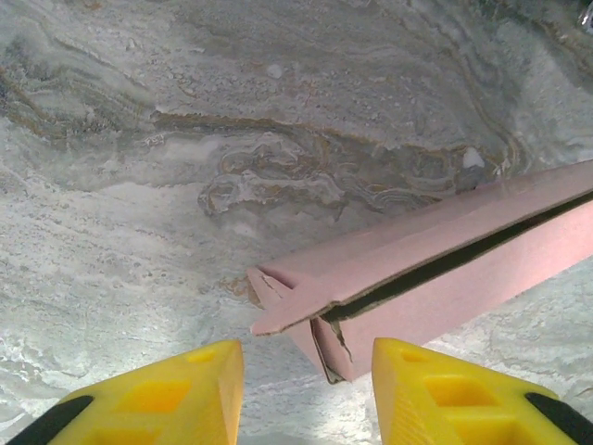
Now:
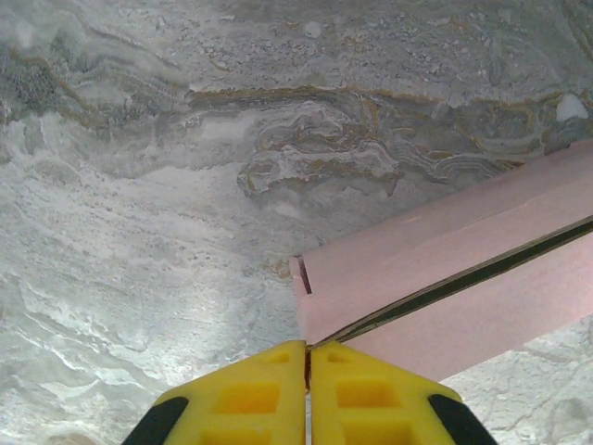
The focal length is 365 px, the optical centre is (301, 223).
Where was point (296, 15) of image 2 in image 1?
[260, 57]
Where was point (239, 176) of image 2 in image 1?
[200, 196]
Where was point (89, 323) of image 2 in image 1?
[20, 347]
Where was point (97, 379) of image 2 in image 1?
[23, 413]
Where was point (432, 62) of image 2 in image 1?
[372, 110]
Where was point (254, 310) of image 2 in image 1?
[208, 327]
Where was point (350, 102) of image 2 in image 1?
[305, 137]
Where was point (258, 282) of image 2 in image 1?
[214, 299]
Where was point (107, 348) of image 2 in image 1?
[40, 375]
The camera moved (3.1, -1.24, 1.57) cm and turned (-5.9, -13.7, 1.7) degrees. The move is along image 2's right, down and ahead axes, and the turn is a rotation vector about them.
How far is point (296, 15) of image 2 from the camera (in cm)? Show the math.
In image 1: (260, 57)
Lens distortion: small
With the camera's turn undone = (260, 57) rotated by (5.9, 13.7, -1.7) degrees = (342, 9)
Shift in x = 342 - 296 = 46 px
Pixels from centre = 342 - 301 = 41 px
Depth = (focal length × move right - pixels from centre × move ahead) / shift = (365 × 3.1 - 41 × 1.57) / 46 = (1131.5 - 64.37) / 46 = 1067.13 / 46 = 23.2 cm
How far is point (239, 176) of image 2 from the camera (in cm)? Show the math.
In image 1: (200, 196)
Lens distortion: small
With the camera's turn undone = (200, 196) rotated by (5.9, 13.7, -1.7) degrees = (288, 161)
Shift in x = 288 - 239 = 49 px
Pixels from centre = 288 - 301 = -13 px
Depth = (focal length × move right - pixels from centre × move ahead) / shift = (365 × 3.1 - (-13) × 1.57) / 49 = (1131.5 - (-20.41)) / 49 = 1151.91 / 49 = 23.5 cm
